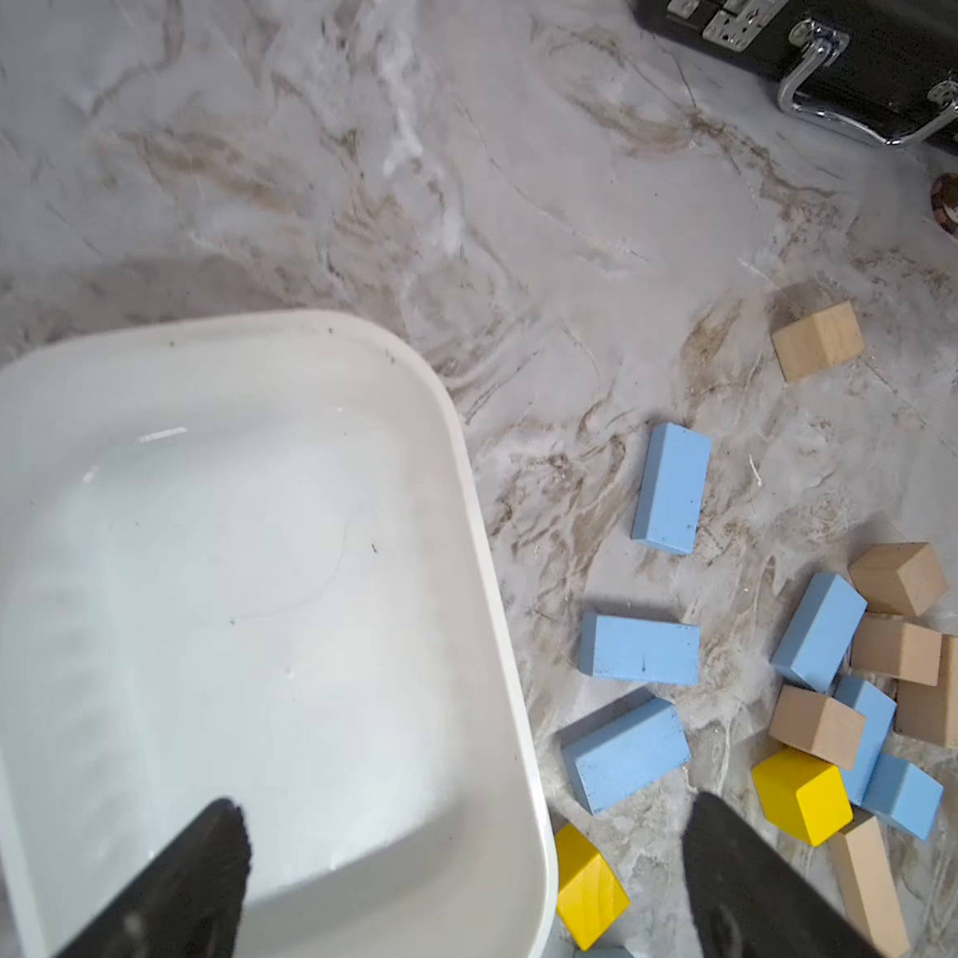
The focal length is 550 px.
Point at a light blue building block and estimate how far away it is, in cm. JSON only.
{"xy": [821, 629], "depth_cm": 30.9}
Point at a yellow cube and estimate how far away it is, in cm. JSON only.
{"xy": [799, 783], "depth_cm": 28.5}
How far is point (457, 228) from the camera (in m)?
0.28
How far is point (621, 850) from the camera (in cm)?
28.4
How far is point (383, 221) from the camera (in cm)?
26.9
